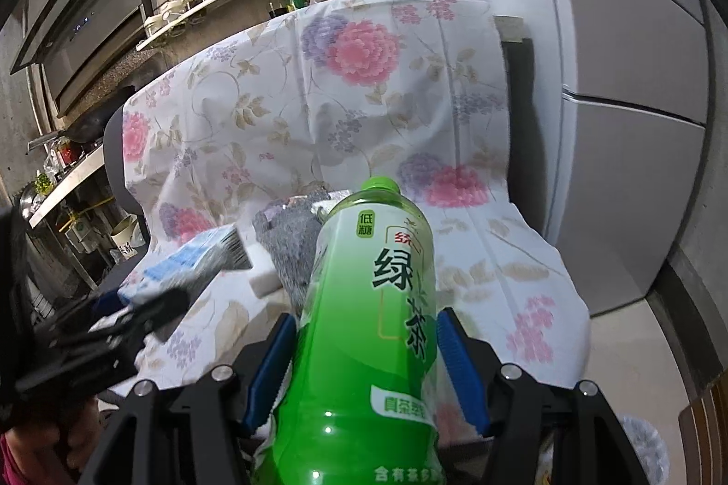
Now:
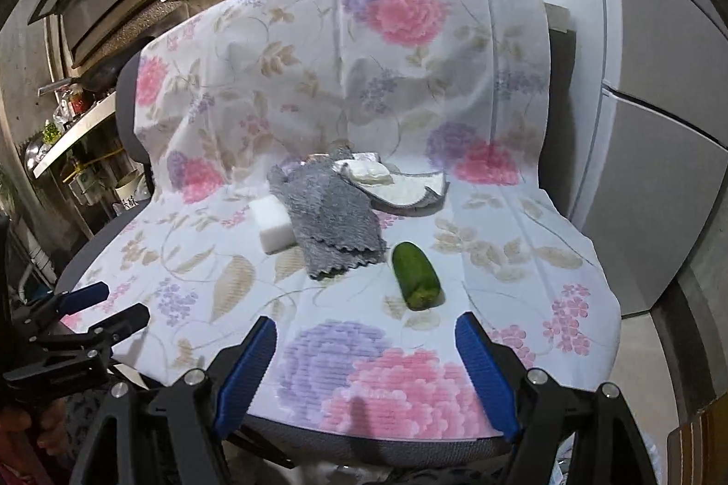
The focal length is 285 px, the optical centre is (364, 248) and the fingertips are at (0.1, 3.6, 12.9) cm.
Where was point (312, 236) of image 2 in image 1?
[295, 279]
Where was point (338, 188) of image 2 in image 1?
[314, 232]
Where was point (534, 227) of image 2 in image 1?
[499, 245]
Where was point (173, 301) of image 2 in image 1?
[180, 346]
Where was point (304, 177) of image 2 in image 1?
[284, 223]
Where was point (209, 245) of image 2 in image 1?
[207, 292]
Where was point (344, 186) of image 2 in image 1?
[319, 230]
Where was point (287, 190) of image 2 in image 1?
[269, 238]
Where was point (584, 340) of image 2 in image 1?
[547, 349]
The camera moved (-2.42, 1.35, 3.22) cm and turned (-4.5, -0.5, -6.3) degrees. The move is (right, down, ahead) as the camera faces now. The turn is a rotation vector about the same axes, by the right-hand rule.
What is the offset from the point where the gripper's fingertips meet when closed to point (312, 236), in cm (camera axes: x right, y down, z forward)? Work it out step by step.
Match in image 1: (295, 279)
Lens distortion: too large to triangulate
Depth ~ 26.3 cm
Right of the camera = (x - centre x) * depth / focal length = (312 - 364) * 26.3 / 285 = -4.8 cm
Down from the camera = (y - centre y) * depth / focal length = (236 - 248) * 26.3 / 285 = -1.1 cm
Offset = (right, down, depth) - fingertips = (-4.8, -1.1, 26.3) - (0.1, 3.6, 12.9) = (-4.9, -4.7, 13.4) cm
Is that point where the fingertips would close? no
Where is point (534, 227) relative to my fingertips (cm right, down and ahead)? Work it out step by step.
Match in image 1: (499, 245)
Lens distortion: too large to triangulate
Depth ~ 26.9 cm
Right of the camera ~ 18.4 cm
Down from the camera ~ -2.3 cm
Offset = (right, down, depth) - fingertips = (18.4, -2.3, 26.9) - (0.1, 3.6, 12.9) = (18.3, -5.9, 14.0) cm
Is that point where the fingertips would close? no
